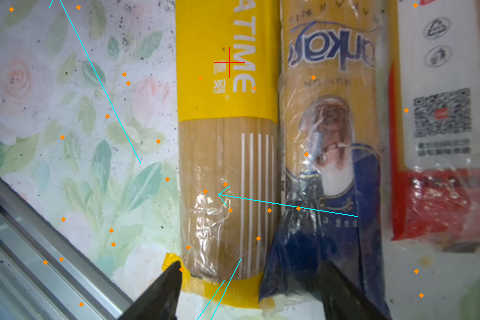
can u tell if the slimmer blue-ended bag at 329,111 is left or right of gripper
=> Right
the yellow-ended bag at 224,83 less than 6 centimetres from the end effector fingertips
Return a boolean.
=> False
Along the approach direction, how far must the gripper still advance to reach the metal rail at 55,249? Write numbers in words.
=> Seven centimetres
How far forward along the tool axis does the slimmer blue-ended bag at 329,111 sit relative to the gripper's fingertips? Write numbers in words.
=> Five centimetres
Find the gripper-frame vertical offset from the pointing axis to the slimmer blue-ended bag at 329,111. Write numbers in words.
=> Up: seven centimetres
